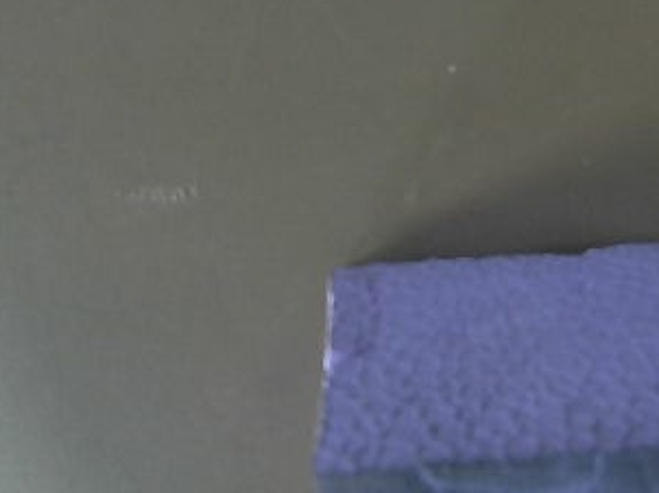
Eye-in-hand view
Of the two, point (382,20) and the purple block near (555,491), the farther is point (382,20).
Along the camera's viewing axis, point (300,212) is 17 cm out.
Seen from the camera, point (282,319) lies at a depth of 18 cm.
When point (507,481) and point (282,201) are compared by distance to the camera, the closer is point (507,481).
